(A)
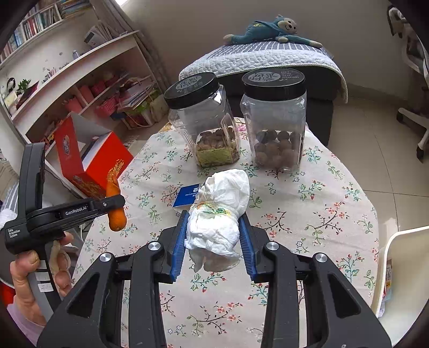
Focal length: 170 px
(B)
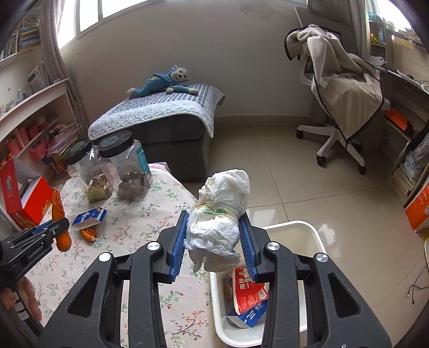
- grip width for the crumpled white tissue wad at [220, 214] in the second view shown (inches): 1.3
